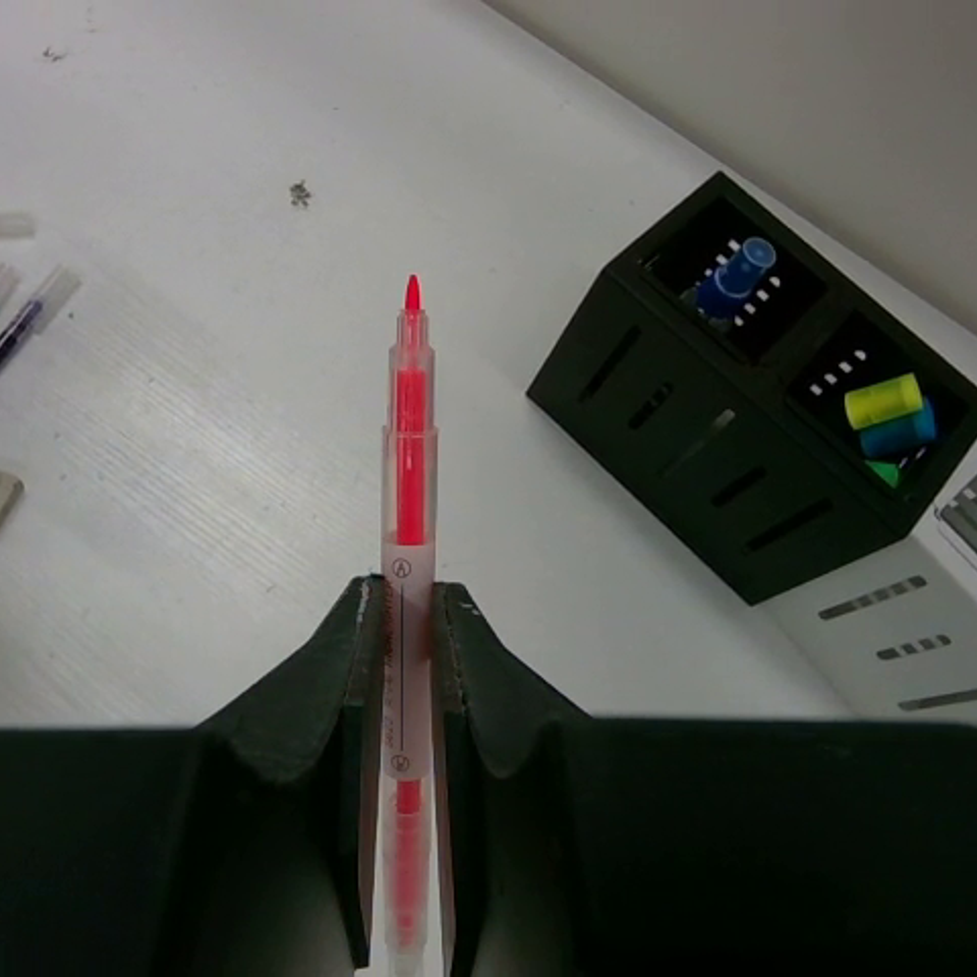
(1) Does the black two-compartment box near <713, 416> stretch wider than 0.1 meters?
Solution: Yep
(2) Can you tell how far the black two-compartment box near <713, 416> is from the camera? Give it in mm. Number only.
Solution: 399
